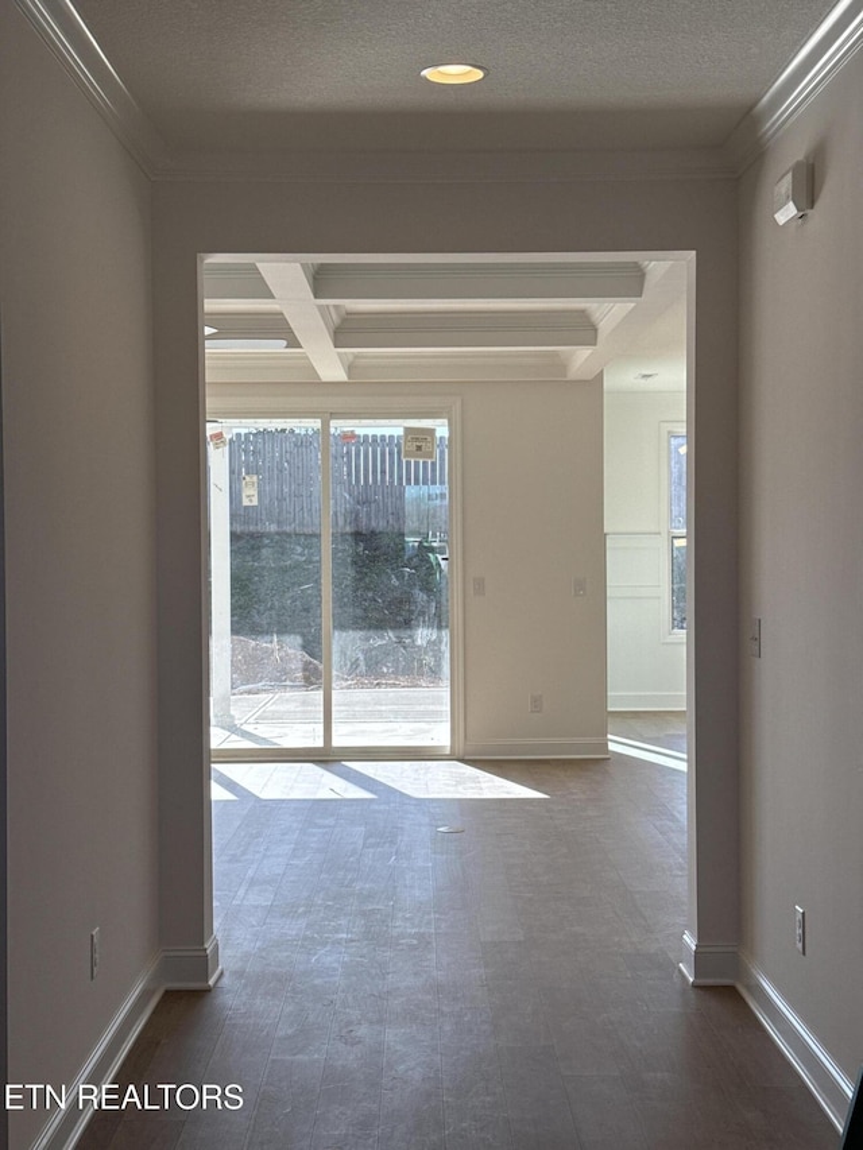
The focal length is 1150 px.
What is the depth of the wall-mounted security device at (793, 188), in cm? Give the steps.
Edges: (797, 160), (797, 220)
Actual span ≈ 15.4 cm
Span in the image = 220 - 160 = 60 px
Distance = focal length · actual span / span in the image = 1150 · 15.4 / 60 = 295.2 cm
